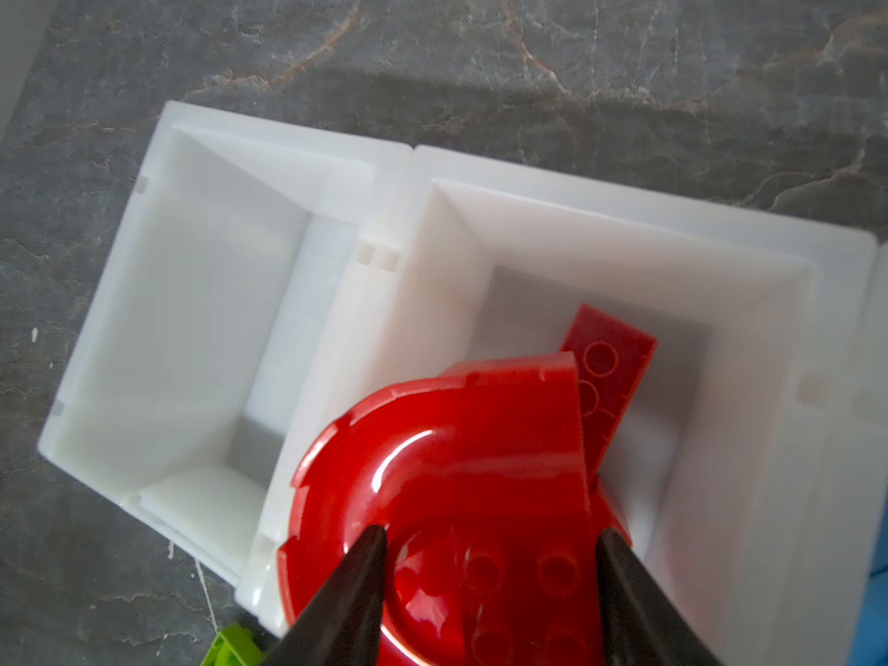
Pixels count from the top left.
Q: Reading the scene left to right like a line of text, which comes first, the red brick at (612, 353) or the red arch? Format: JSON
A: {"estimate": "the red arch"}
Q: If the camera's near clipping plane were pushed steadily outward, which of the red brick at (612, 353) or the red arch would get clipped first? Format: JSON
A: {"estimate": "the red arch"}
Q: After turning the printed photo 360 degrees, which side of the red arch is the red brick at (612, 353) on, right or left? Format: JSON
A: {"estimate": "right"}
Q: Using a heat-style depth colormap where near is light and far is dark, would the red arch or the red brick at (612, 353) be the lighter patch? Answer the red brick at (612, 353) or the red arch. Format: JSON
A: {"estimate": "the red arch"}
